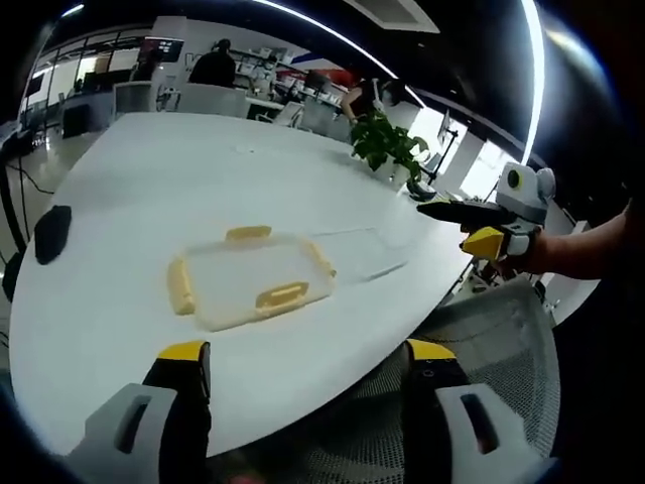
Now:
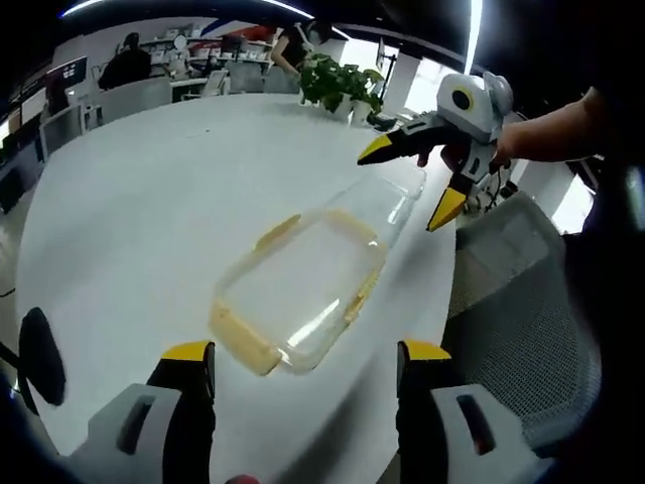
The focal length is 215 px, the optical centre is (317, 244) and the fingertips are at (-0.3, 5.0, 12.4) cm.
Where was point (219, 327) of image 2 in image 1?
[172, 269]
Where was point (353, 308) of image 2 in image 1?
[267, 306]
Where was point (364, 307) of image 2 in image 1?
[284, 315]
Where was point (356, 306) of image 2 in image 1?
[271, 306]
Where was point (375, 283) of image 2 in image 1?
[303, 301]
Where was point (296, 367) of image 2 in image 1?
[201, 321]
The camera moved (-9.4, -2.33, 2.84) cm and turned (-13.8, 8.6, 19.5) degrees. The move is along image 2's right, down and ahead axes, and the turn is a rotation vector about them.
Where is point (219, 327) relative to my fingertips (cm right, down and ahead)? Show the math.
In image 1: (172, 269)
Lens distortion: too large to triangulate
Estimated depth ≈ 14.5 cm
Right of the camera ≈ -7.6 cm
Down from the camera ≈ 6.4 cm
From the fingertips = (right, down, depth) − fingertips = (-7.6, 6.4, 14.5) − (-0.3, 5.0, 12.4) = (-7.3, 1.4, 2.1) cm
If I closed now, would that point be between the fingertips? no
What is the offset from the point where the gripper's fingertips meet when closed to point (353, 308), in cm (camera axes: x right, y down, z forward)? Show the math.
In image 1: (267, 306)
Lens distortion: small
With the camera's turn undone = (267, 306) rotated by (13.8, -8.6, -19.5) degrees = (251, 273)
Shift in x = 251 − 353 = -102 px
Pixels from centre = 251 − 317 = -66 px
Depth = (focal length × move right − pixels from centre × move ahead) / shift = (215 × (-9.4) − (-66) × 2.84) / (-102) = (-2021 − (-187.44)) / (-102) = -1833.56 / (-102) = 18.0 cm
Right of the camera ≈ 3.1 cm
Down from the camera ≈ 5.5 cm
From the fingertips = (right, down, depth) − fingertips = (3.1, 5.5, 18.0) − (-0.3, 5.0, 12.4) = (3.4, 0.5, 5.6) cm
If I closed now, would that point be between the fingertips? no
